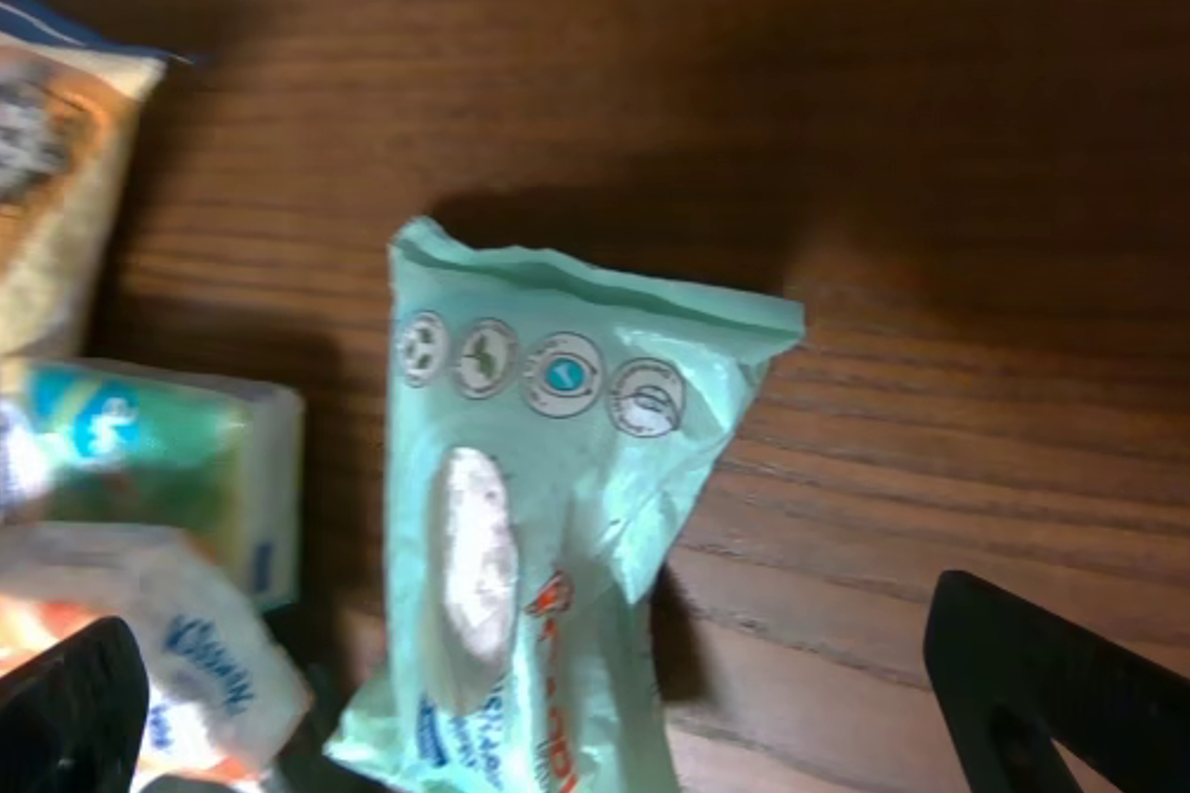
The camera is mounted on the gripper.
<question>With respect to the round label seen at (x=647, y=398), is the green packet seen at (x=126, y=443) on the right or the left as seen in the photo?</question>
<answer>left</answer>
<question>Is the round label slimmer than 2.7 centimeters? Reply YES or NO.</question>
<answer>YES</answer>
